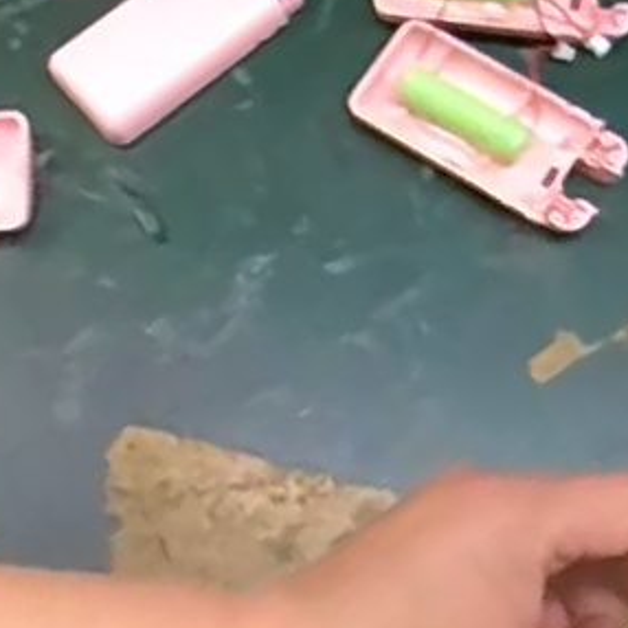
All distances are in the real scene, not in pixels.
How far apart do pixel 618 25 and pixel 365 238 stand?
122mm

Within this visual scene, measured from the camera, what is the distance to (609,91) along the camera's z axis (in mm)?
452

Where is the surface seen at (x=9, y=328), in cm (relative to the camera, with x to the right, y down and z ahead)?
(-10.8, 0.5, 43.7)

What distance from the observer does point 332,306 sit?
0.433 metres

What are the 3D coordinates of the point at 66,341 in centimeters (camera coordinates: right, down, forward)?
(-8.7, 1.0, 43.5)

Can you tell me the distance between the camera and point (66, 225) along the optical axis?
446mm

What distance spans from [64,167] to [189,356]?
8.7cm

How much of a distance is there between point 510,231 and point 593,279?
3.4 centimetres

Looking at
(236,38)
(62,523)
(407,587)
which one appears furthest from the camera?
(236,38)

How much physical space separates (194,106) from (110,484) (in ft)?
0.472

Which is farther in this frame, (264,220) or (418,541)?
(264,220)

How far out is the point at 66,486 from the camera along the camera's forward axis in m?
0.418

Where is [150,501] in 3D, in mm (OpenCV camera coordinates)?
(-55, 63, 415)

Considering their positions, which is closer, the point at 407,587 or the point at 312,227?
the point at 407,587

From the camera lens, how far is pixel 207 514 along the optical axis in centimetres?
41.2

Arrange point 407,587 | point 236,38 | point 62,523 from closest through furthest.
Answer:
point 407,587
point 62,523
point 236,38

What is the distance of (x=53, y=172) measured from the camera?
0.451 meters

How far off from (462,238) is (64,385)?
0.150 m

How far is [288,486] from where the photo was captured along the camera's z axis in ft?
1.356

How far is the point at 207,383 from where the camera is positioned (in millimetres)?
427

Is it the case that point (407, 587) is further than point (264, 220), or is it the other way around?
point (264, 220)

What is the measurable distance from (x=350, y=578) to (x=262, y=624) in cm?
2.5

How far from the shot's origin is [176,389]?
0.427m
